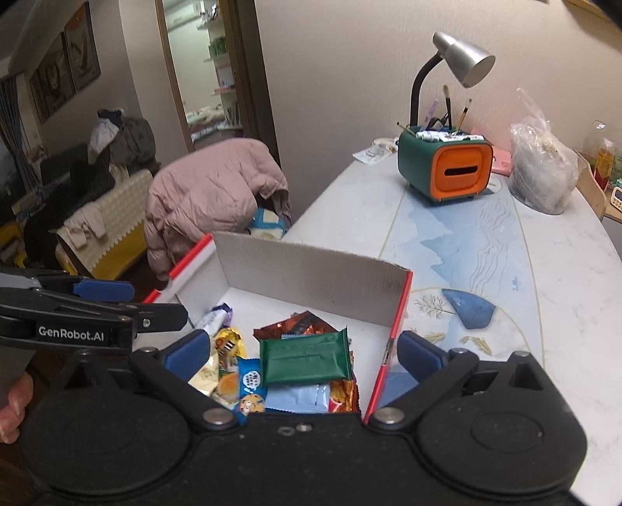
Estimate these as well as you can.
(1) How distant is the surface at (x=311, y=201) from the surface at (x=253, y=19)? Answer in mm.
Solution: approx. 1975 mm
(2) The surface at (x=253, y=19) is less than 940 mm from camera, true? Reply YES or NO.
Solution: NO
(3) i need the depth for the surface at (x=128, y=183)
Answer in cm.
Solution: approx. 145.9 cm
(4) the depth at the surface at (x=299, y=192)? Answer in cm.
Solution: approx. 137.5 cm
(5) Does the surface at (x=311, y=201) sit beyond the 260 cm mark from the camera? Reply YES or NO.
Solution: NO
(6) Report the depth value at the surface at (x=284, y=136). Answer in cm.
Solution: approx. 120.6 cm
